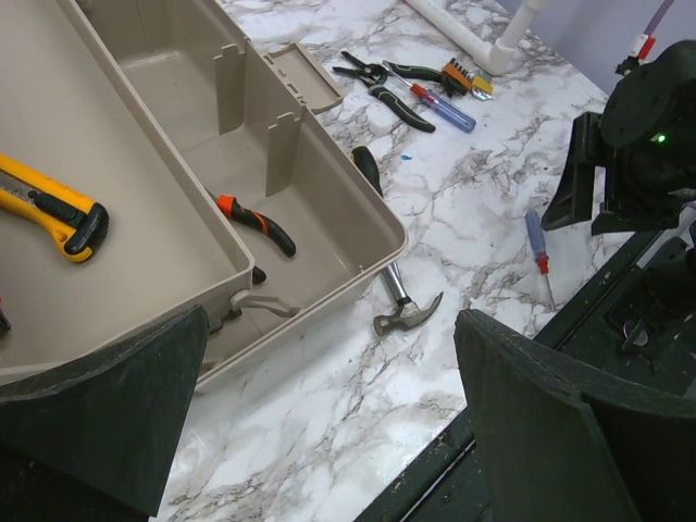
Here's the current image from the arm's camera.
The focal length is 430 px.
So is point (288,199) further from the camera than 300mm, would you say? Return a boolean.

True

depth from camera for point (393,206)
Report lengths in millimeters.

It's roughly 504mm from the lens.

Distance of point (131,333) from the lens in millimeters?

It's 218mm away.

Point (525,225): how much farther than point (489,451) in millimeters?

420mm, approximately.

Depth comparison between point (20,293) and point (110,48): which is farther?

Point (110,48), I'd say.

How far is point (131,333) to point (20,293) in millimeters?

I'd say 91mm.

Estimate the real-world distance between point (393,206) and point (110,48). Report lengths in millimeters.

372mm or so.

